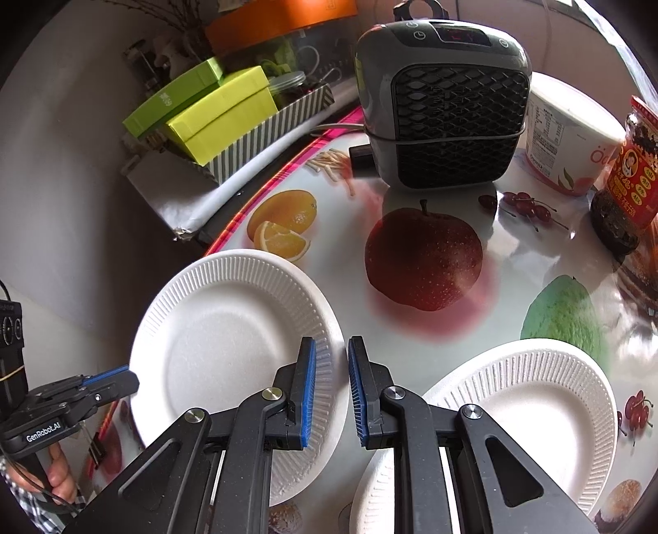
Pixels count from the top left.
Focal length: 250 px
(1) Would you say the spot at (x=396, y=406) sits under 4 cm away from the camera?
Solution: No
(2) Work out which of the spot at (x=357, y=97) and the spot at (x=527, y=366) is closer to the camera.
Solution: Looks like the spot at (x=527, y=366).
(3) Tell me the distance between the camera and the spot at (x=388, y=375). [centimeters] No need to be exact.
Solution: The spot at (x=388, y=375) sits about 9 cm away.
